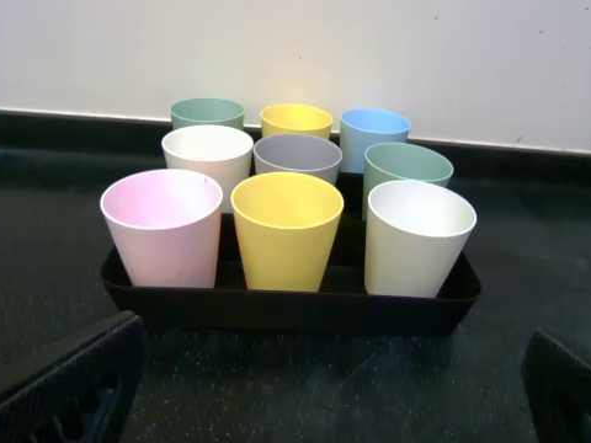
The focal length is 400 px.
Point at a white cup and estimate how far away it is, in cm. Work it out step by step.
Position in the image: (419, 217)
Edge pixels: (416, 295), (423, 182)
Apparent size = √((423 - 416)² + (295 - 182)²) = 113 px
Real size ≈ 8.6 cm
Distance = focal length × real size / apparent size = 400 × 8.6 / 113 = 30.4 cm
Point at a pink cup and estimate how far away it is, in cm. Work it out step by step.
Position in the image: (163, 203)
Edge pixels: (159, 286), (162, 170)
Apparent size = √((162 - 159)² + (286 - 170)²) = 116 px
Real size ≈ 7.9 cm
Distance = focal length × real size / apparent size = 400 × 7.9 / 116 = 27.2 cm
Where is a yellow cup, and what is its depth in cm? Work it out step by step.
Position in the image: (288, 203)
Edge pixels: (286, 172), (286, 289)
Apparent size = 289 - 172 = 117 px
Real size ≈ 8.5 cm
Distance = focal length × real size / apparent size = 400 × 8.5 / 117 = 29.1 cm
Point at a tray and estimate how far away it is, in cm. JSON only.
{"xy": [337, 309], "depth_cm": 26.5}
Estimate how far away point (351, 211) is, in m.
0.409
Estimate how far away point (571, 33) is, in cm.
44.0
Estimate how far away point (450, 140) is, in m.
0.503
